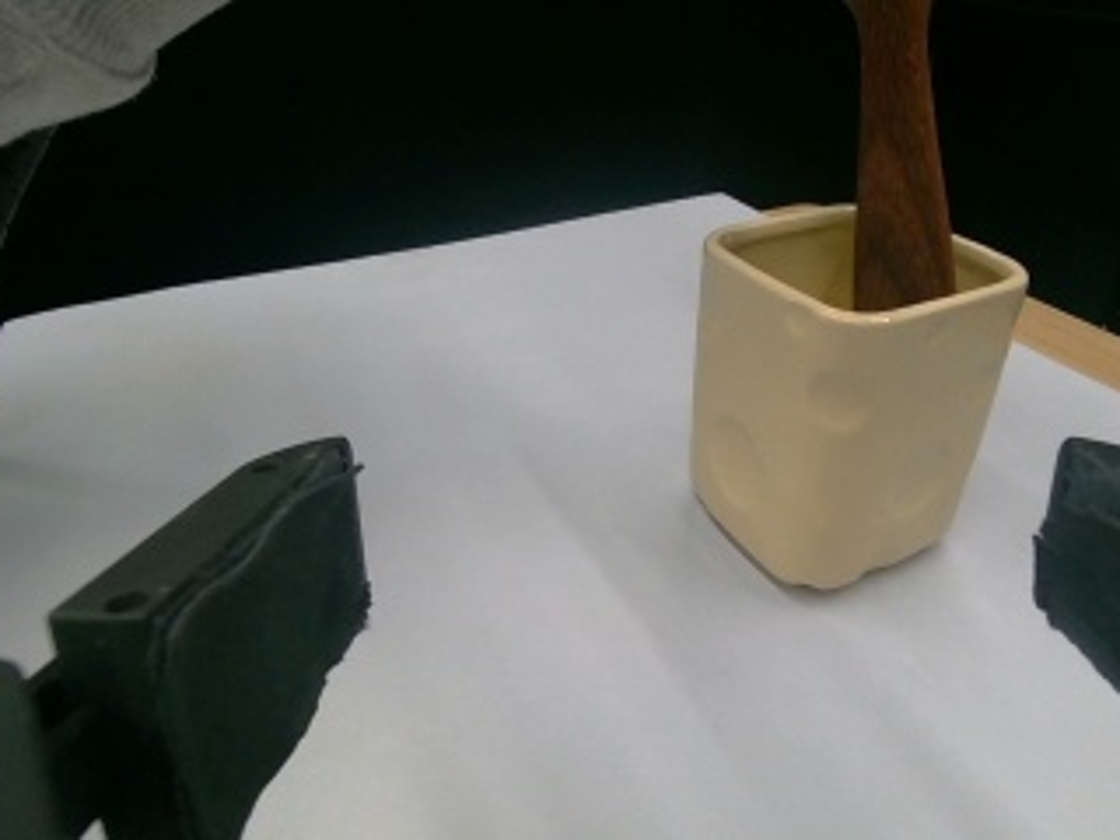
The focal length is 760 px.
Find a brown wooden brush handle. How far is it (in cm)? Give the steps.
Pixel: (901, 239)
Edges: (859, 155), (936, 154)
Size in the image = √((936 − 859)² + (155 − 154)²) = 77 px
True size ≈ 2.1 cm
Distance = focal length × true size ÷ size in the image = 760 × 2.1 ÷ 77 = 20.7 cm
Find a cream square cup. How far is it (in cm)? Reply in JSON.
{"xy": [845, 393], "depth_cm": 21.6}
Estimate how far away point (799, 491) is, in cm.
23.9
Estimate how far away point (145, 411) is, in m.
0.365
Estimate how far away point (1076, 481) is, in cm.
7.8
